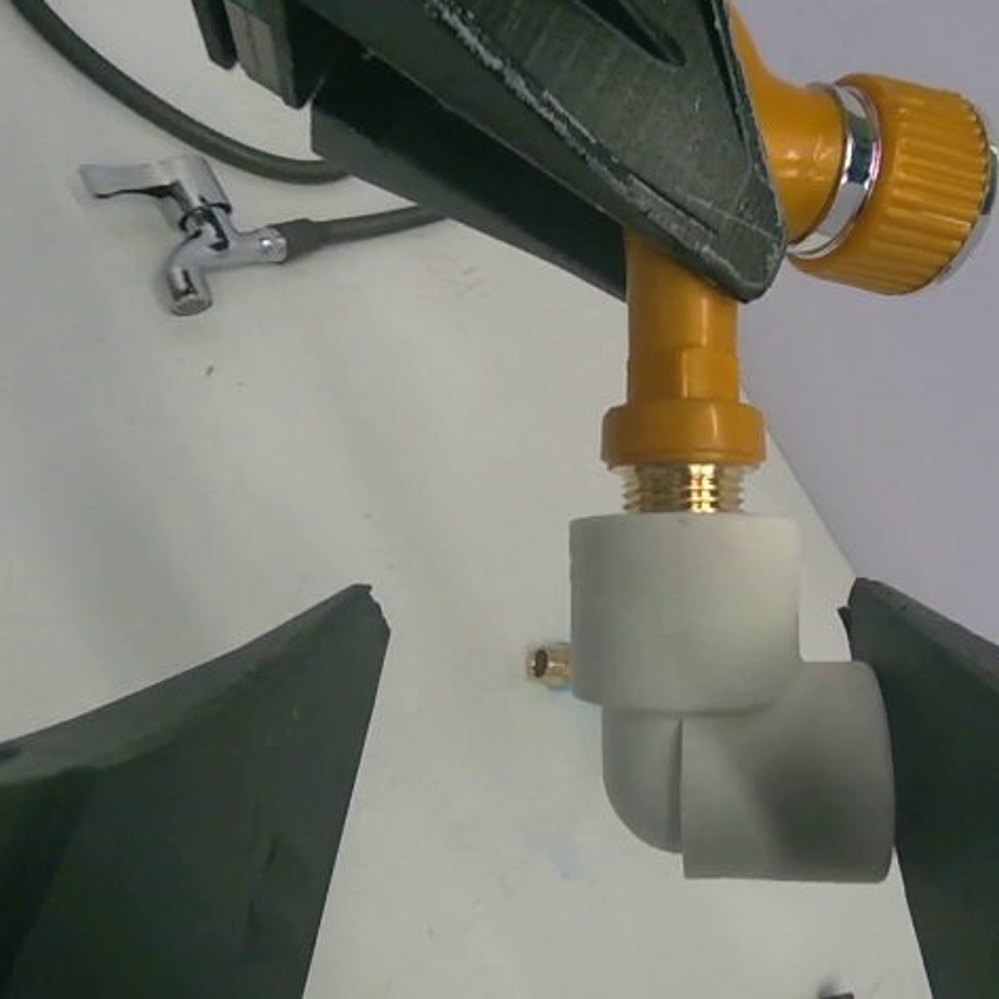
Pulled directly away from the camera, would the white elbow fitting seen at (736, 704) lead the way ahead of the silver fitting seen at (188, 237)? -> no
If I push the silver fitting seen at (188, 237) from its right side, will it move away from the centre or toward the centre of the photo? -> away from the centre
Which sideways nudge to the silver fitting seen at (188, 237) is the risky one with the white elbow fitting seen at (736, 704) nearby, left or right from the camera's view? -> right
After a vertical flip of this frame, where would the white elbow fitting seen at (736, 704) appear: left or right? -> right
